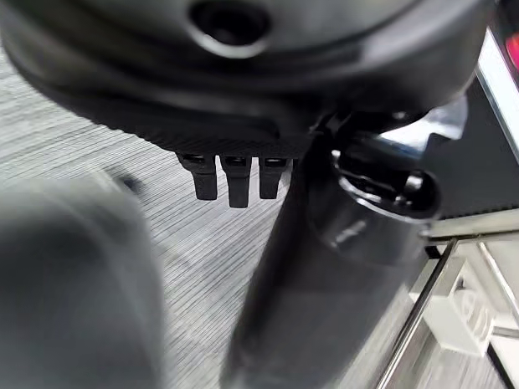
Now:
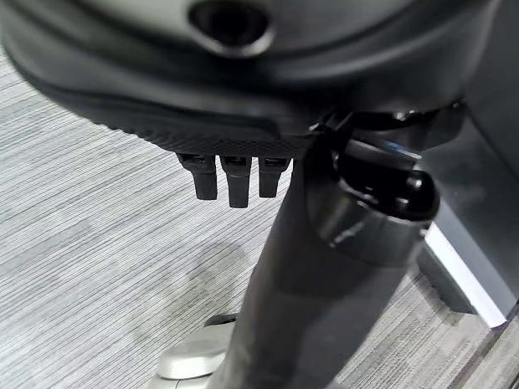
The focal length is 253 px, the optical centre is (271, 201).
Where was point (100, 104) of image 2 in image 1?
on the gripper
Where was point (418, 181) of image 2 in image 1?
on the gripper
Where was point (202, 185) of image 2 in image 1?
on the gripper
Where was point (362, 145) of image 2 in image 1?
moved
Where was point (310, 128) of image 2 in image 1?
on the gripper
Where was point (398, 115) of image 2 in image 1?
on the gripper
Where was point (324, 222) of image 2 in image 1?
on the gripper
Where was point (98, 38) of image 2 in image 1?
on the gripper
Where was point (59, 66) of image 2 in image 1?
on the gripper
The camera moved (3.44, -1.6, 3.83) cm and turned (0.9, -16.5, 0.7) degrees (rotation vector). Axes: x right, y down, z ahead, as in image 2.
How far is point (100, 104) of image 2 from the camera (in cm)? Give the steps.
Same point in image 1: it moves with the camera, so can't triangulate
Estimated depth ≈ 6.0 cm
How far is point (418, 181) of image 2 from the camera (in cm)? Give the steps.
Same point in image 1: it moves with the camera, so can't triangulate
Estimated depth ≈ 7.8 cm
